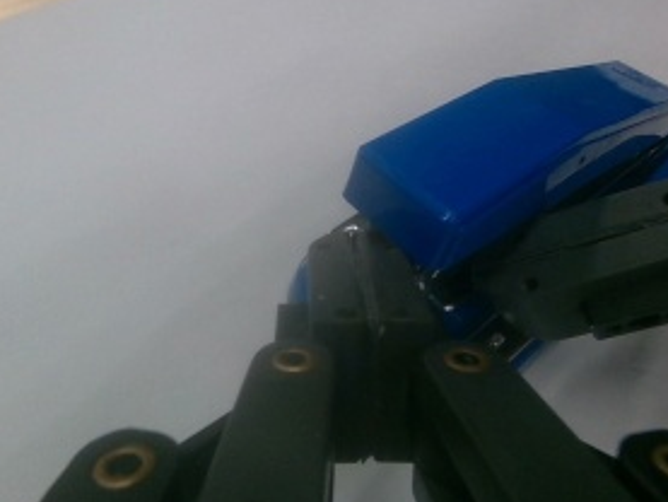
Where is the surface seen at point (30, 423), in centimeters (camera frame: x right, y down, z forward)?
(-7.2, 4.1, 11.9)

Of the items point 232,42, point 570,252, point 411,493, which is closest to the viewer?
point 570,252

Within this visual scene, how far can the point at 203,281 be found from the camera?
0.474 feet

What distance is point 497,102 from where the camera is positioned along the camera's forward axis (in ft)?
0.354

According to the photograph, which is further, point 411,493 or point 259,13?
point 259,13

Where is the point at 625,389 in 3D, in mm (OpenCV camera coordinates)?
(72, 34, 134)

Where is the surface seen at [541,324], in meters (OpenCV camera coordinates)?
(0.039, 0.014, 0.101)

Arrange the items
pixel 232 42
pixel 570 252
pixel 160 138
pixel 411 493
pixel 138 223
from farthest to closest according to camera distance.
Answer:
pixel 232 42, pixel 160 138, pixel 138 223, pixel 411 493, pixel 570 252

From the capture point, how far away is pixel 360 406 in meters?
0.068

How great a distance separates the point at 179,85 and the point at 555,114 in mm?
140

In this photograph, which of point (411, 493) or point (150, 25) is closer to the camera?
point (411, 493)

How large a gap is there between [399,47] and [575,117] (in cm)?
12.6

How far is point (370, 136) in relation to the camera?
0.184 meters

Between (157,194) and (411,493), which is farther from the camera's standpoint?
(157,194)

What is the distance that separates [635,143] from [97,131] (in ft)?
0.534

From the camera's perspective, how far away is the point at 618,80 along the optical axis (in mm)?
131

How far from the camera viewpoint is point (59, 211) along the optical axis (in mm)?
156

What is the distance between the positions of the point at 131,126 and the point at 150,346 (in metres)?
0.087

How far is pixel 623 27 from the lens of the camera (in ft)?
0.765

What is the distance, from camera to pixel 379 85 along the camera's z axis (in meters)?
0.201

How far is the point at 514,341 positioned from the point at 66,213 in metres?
0.131

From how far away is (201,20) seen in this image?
221mm

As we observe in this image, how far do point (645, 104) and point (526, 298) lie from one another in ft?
0.196
